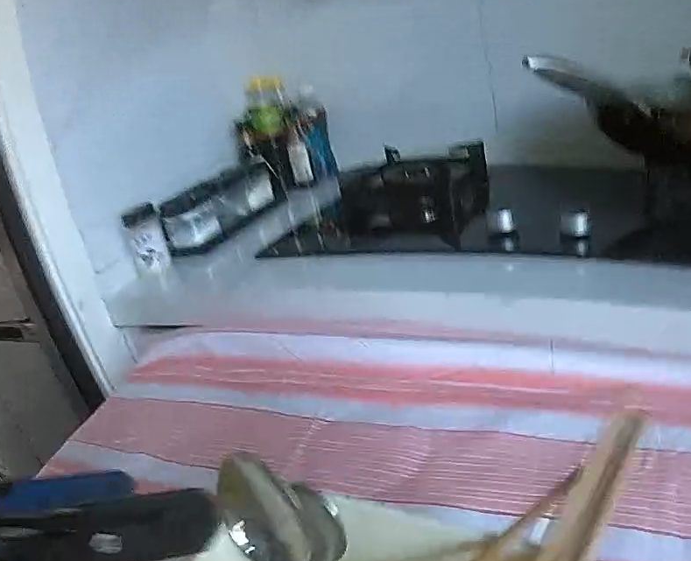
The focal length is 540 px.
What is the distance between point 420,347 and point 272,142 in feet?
2.28

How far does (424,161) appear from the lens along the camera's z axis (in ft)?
2.88

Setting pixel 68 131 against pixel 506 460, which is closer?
pixel 506 460

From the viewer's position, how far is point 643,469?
1.071ft

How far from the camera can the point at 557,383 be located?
43.2 cm

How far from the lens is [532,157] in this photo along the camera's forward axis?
0.99 metres

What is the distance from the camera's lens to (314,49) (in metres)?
1.09

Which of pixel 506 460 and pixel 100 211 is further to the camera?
pixel 100 211

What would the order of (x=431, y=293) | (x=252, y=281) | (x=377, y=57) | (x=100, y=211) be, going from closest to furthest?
(x=431, y=293), (x=252, y=281), (x=100, y=211), (x=377, y=57)

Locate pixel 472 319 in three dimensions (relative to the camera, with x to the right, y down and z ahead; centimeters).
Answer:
(12.2, 3.6, 51.0)

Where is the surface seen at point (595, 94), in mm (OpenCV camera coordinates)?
(228, -195, 466)

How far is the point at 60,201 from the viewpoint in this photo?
0.73 meters

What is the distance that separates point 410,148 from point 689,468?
35.05 inches

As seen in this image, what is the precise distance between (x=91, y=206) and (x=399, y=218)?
1.555 feet

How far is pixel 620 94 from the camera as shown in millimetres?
474

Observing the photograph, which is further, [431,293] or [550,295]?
[431,293]

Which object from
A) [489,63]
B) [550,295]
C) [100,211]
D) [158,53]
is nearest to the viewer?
[550,295]

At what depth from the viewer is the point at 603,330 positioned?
45.1cm

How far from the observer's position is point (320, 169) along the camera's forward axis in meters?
1.12

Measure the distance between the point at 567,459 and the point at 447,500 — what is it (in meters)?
0.10

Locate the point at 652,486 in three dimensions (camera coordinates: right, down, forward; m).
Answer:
(0.214, 0.135, 0.310)

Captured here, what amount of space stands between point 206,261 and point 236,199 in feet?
0.55

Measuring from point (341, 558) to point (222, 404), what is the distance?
0.35m
